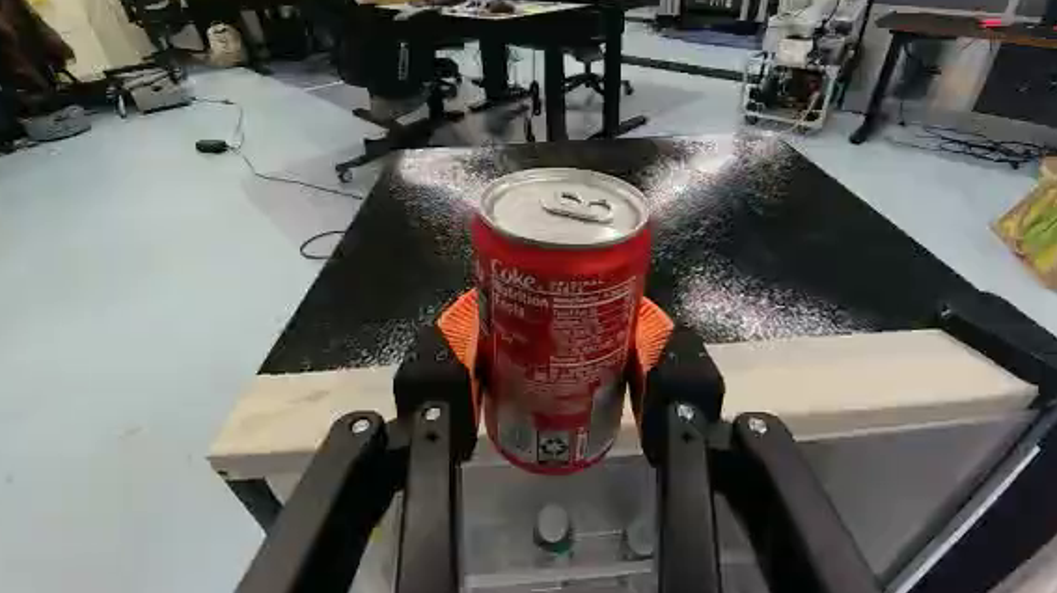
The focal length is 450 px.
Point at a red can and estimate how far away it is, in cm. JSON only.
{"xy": [562, 234], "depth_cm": 13.4}
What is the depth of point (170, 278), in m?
1.619
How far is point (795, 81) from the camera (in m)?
2.640
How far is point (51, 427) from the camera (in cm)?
110.2
